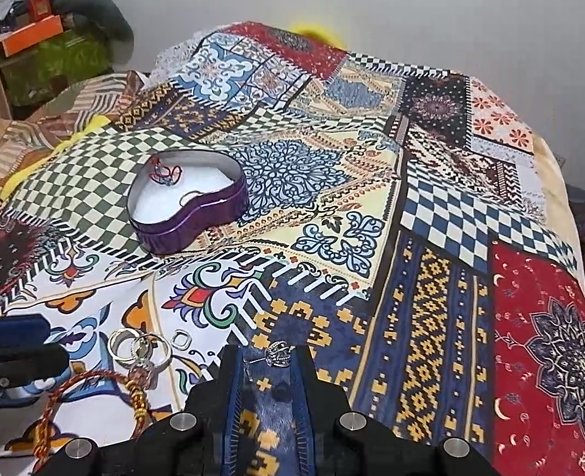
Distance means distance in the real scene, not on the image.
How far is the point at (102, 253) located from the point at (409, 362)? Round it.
25cm
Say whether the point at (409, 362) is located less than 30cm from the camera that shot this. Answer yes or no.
yes
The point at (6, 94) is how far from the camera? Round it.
117cm
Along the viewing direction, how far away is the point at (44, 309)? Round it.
20cm
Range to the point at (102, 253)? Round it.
26cm
